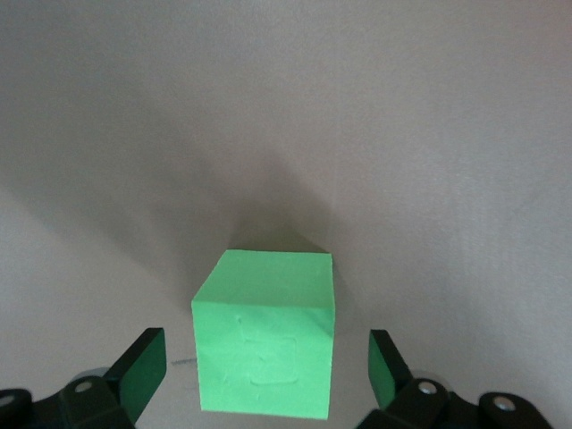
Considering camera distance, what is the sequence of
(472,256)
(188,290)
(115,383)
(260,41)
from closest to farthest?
(115,383)
(260,41)
(472,256)
(188,290)

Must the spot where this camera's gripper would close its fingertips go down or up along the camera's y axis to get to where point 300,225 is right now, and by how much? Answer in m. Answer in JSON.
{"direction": "up", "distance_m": 0.058}

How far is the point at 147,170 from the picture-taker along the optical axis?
0.638 feet

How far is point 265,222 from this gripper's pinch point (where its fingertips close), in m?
0.069

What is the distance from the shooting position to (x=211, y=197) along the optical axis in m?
0.196

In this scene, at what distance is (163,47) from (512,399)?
7.98 inches

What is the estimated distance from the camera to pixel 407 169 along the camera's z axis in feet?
0.601

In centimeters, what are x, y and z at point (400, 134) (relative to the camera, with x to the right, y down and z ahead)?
(5.8, -4.3, 17.8)

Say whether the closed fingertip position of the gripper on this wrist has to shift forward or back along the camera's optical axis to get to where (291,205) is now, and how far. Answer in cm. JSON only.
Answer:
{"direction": "forward", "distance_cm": 3.0}

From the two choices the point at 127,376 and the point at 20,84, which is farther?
the point at 20,84

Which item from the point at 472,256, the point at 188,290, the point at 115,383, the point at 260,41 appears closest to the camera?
the point at 115,383

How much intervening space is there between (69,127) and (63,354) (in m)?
0.156

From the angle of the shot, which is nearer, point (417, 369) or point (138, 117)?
point (138, 117)

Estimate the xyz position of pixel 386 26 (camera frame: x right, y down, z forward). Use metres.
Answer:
(0.047, -0.092, 0.164)

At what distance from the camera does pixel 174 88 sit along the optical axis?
0.180 metres

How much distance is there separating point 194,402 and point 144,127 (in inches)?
7.36

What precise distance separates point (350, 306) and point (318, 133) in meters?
0.104

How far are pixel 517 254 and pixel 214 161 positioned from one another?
0.176m

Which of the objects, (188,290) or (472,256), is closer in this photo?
(472,256)

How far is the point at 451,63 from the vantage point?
0.548ft

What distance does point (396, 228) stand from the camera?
193 mm

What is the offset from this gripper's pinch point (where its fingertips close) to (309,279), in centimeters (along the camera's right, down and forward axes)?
(2.1, -3.2, 0.7)

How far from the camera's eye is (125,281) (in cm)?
21.7

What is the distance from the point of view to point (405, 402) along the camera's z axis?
0.320ft

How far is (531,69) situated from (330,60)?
9.6 centimetres

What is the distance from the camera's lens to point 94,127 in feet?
0.623

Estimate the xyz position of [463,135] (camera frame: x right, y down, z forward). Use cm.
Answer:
(8.9, -4.2, 17.6)
